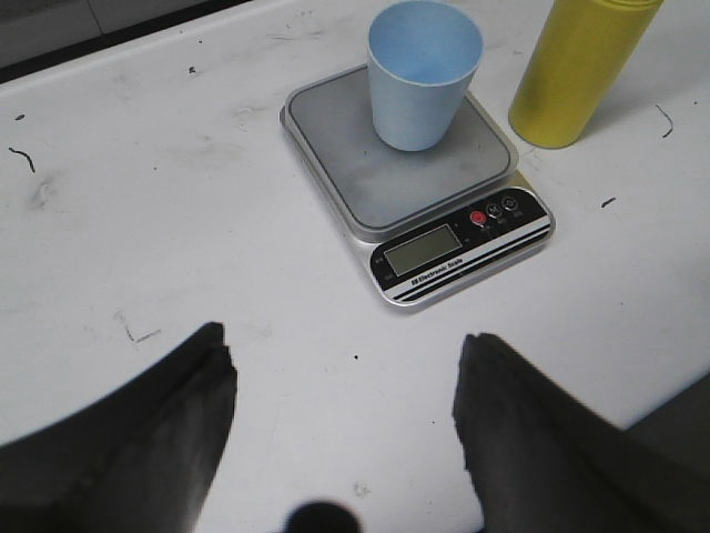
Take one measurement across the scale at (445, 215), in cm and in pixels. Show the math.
Real span ≈ 14.7 cm
Edge pixels: (336, 216), (496, 125)
Apparent span = √((496 − 336)² + (216 − 125)²) = 184 px
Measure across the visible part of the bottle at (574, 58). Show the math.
Real span ≈ 6.4 cm
Edge pixels: (539, 37), (613, 82)
Apparent span = √((613 − 539)² + (82 − 37)²) = 87 px
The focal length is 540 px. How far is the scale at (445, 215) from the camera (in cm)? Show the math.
Depth = focal length × real span / apparent span = 540 × 14.7 / 184 = 43.1 cm
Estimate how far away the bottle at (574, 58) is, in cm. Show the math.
Depth = focal length × real span / apparent span = 540 × 6.4 / 87 = 39.7 cm
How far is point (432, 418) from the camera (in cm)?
35.7
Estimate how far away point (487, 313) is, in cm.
39.3
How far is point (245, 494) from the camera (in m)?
0.332
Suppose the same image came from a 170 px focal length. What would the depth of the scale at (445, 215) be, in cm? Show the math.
Depth = focal length × real span / apparent span = 170 × 14.7 / 184 = 13.6 cm
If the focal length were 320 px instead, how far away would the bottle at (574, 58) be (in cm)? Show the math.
Depth = focal length × real span / apparent span = 320 × 6.4 / 87 = 23.5 cm
